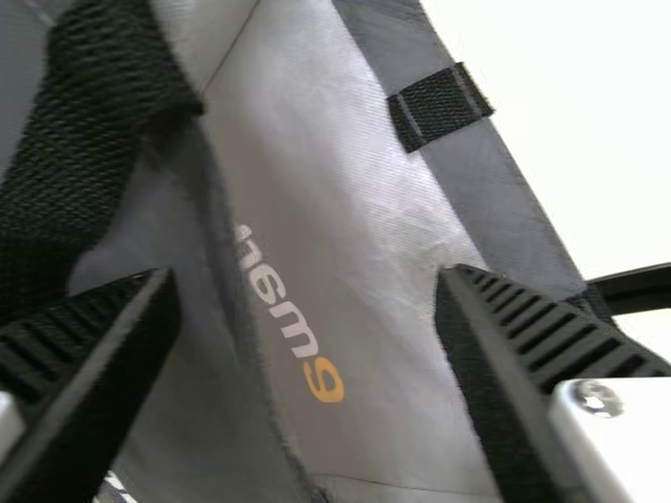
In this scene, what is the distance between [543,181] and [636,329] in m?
0.183

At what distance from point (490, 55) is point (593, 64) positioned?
4.73 inches

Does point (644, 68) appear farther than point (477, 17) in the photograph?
No

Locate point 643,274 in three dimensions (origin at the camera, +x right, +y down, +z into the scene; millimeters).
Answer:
(305, 23, 404)

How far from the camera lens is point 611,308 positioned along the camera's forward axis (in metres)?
0.436

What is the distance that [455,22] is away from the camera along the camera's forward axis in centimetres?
51.4

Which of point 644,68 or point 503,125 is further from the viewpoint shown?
point 503,125

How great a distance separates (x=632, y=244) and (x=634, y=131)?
11.0 centimetres

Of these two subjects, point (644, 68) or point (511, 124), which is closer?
point (644, 68)

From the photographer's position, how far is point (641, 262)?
0.406m

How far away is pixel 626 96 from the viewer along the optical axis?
38.8cm

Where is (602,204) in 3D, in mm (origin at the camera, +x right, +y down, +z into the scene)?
(276, -48, 423)

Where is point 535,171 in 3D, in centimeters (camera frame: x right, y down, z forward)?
(22.9, -9.2, 47.2)

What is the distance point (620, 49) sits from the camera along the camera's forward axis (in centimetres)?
38.4

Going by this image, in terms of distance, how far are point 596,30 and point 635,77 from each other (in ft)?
0.200

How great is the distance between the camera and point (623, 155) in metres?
0.399

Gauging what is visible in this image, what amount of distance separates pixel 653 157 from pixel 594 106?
0.075m

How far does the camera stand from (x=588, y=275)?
17.69 inches

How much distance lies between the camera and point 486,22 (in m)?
0.481

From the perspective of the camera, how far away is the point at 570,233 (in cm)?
45.5

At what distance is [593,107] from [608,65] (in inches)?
1.53
